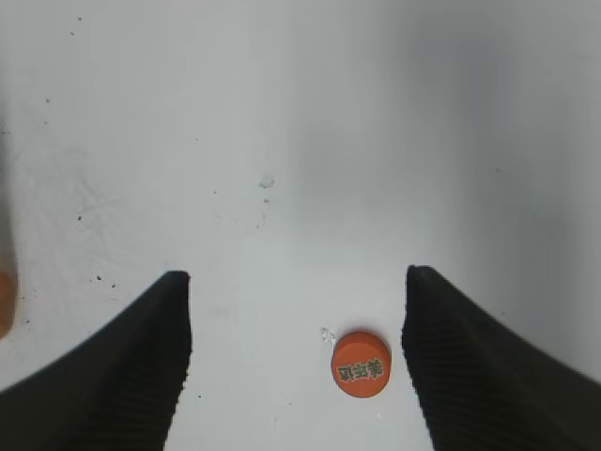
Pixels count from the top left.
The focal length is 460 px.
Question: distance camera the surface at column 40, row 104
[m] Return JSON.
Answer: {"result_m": 0.261}

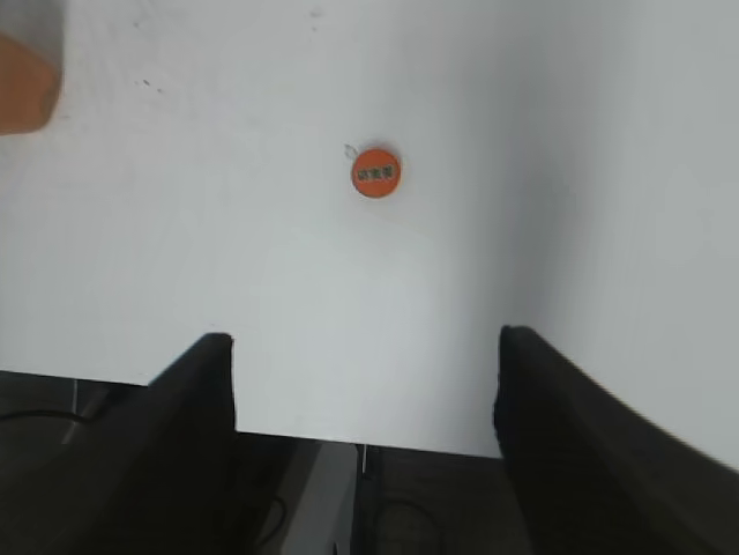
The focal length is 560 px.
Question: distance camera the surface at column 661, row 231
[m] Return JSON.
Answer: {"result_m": 0.333}

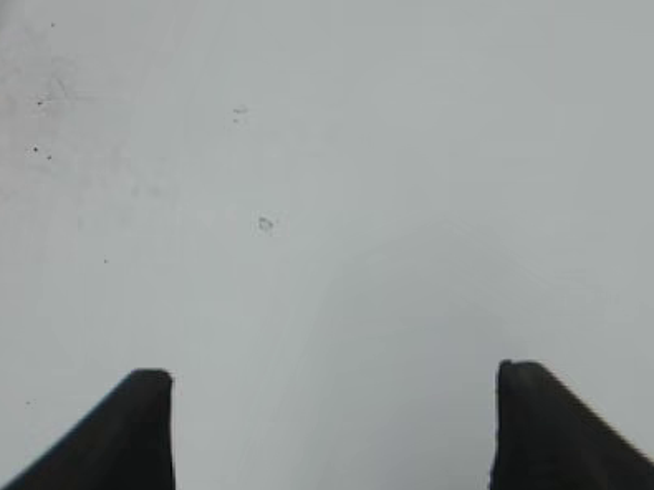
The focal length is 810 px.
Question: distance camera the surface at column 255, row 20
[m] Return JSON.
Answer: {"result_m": 0.514}

